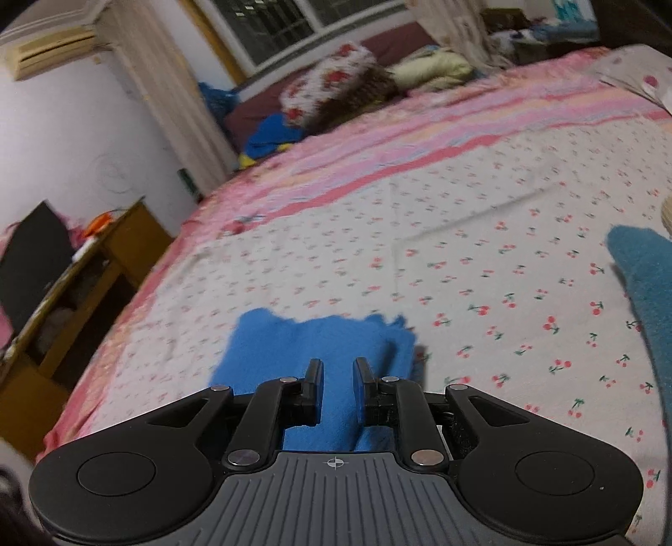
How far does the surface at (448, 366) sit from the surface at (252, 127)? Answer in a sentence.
I'd say 2.20 m.
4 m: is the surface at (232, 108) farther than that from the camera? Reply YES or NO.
NO
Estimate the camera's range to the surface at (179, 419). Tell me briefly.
Roughly 0.07 m from the viewpoint.
